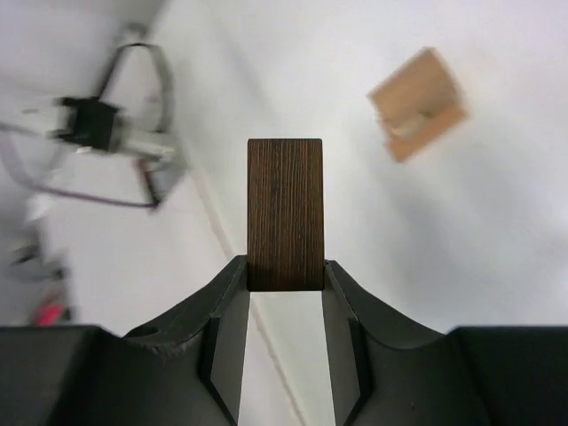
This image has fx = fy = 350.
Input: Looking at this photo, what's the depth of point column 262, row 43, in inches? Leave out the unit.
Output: 19.2
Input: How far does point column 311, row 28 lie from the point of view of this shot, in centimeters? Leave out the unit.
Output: 43.9
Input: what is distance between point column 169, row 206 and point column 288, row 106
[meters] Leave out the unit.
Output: 0.266
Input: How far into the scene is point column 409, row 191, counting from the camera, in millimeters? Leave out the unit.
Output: 350
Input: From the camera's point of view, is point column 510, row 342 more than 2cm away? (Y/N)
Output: Y
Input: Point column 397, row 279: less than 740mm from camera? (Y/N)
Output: Y
